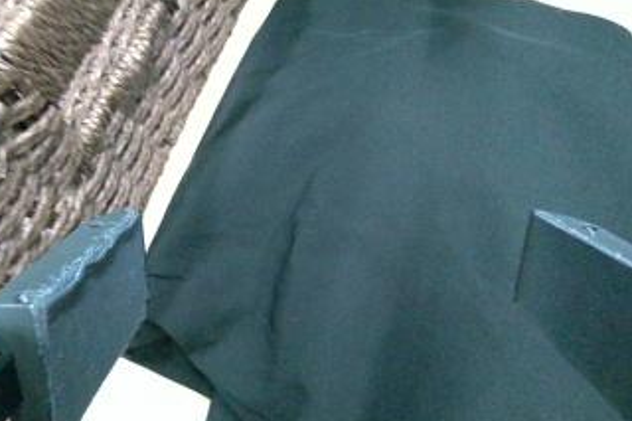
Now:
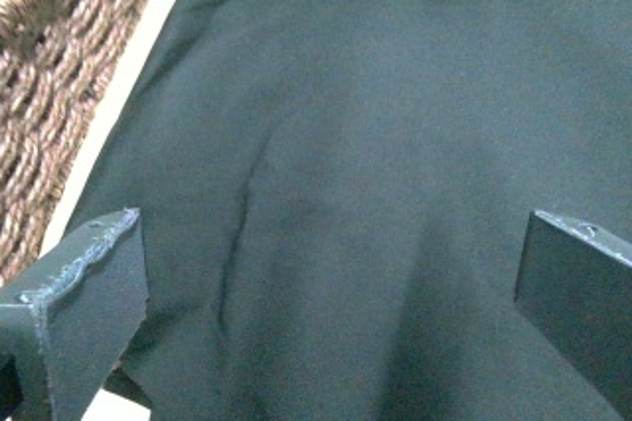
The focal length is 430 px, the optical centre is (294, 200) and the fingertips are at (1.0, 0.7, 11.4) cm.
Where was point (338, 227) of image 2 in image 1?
[368, 250]
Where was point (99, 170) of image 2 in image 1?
[176, 203]
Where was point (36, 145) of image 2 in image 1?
[128, 181]
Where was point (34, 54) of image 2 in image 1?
[133, 111]
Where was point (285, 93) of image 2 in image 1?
[327, 142]
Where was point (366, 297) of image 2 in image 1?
[389, 306]
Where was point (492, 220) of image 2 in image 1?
[495, 246]
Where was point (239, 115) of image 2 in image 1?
[290, 159]
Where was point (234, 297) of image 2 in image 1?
[283, 303]
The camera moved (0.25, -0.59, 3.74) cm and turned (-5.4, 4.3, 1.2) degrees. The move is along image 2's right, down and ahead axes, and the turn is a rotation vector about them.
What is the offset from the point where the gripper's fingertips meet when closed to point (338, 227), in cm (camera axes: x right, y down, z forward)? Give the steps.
In image 1: (368, 250)
Lens distortion: small
With the camera's turn undone = (368, 250) rotated by (5.4, -4.3, -1.2) degrees = (335, 208)
Disparity in y = 208 - 227 = -19 px
Pixels from centre = 208 - 200 = 8 px
Depth = (focal length * move down - pixels from centre * move ahead) / disparity = (430 * (-0.59) - 8 * 3.74) / (-19) = (-253.7 - 29.92) / (-19) = -283.62 / (-19) = 14.9 cm
Right of the camera = (x - centre x) * depth / focal length = (338 - 294) * 14.9 / 430 = 1.5 cm
Down from the camera = (y - centre y) * depth / focal length = (227 - 200) * 14.9 / 430 = 0.9 cm
From the fingertips = (right, down, depth) - fingertips = (1.5, 0.9, 14.9) - (1.0, 0.7, 11.4) = (0.5, 0.2, 3.5) cm
Between the fingers? no
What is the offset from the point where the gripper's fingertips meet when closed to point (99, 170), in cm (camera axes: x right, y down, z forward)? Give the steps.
In image 1: (176, 203)
Lens distortion: small
With the camera's turn undone = (176, 203) rotated by (5.4, -4.3, -1.2) degrees = (140, 165)
Disparity in x = 140 - 99 = 41 px
Pixels from centre = 140 - 294 = -154 px
Depth = (focal length * move right - pixels from centre * move ahead) / disparity = (430 * 0.25 - (-154) * 3.74) / 41 = (107.5 - (-575.96)) / 41 = 683.46 / 41 = 16.7 cm
Right of the camera = (x - centre x) * depth / focal length = (99 - 294) * 16.7 / 430 = -7.6 cm
Down from the camera = (y - centre y) * depth / focal length = (170 - 200) * 16.7 / 430 = -1.2 cm
From the fingertips = (right, down, depth) - fingertips = (-7.6, -1.2, 16.7) - (1.0, 0.7, 11.4) = (-8.6, -1.9, 5.3) cm
Between the fingers? no
